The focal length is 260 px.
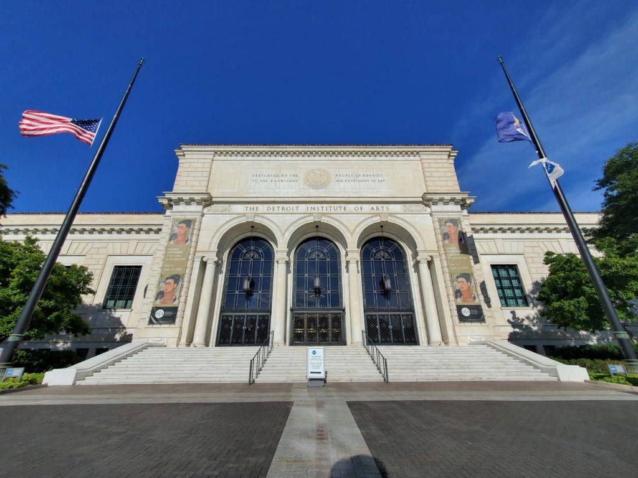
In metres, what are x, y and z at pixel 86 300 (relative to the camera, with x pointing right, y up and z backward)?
(-18.22, -4.82, -20.55)

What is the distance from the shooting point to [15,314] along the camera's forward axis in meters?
13.1

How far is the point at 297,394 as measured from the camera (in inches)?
319

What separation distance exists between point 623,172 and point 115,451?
2756 centimetres

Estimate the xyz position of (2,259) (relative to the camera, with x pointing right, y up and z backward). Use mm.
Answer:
(-17234, -1101, -14234)

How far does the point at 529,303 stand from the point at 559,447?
2131 cm

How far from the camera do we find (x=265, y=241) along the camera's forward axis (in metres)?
21.0

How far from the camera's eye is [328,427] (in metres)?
4.95

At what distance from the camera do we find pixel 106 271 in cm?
2180

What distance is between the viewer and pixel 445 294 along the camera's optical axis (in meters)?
17.5

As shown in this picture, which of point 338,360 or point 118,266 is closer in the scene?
point 338,360

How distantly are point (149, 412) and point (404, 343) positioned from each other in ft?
51.2

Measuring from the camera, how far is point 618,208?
1722cm

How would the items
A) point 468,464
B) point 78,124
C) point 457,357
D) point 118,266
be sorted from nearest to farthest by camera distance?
point 468,464
point 78,124
point 457,357
point 118,266

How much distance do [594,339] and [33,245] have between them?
39464mm

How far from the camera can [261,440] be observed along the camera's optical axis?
4.36 meters

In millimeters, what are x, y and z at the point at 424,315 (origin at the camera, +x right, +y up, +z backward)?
(7372, -5328, -18266)

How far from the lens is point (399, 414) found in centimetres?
588

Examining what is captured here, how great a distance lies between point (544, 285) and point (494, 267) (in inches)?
186

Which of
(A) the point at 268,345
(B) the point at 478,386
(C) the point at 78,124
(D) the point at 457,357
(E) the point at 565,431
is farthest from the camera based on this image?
(A) the point at 268,345

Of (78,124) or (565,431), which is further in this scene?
(78,124)

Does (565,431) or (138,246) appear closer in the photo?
(565,431)

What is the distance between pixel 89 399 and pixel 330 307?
13341 mm
